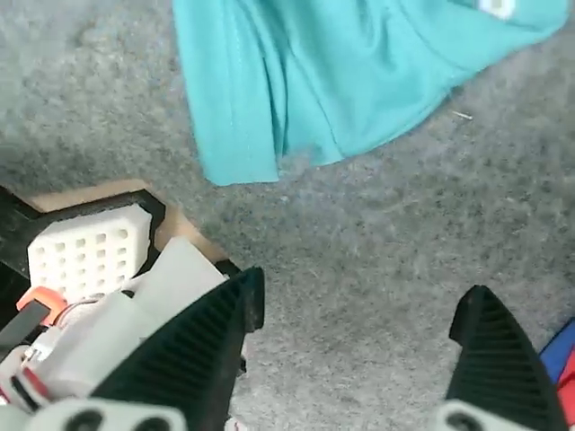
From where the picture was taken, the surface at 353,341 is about 0.225 metres away.
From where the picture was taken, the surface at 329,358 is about 0.233 metres away.
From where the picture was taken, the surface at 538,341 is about 0.214 metres away.
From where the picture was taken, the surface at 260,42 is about 0.153 metres away.
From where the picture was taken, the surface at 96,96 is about 0.169 metres away.
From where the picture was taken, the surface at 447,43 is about 0.149 metres away.
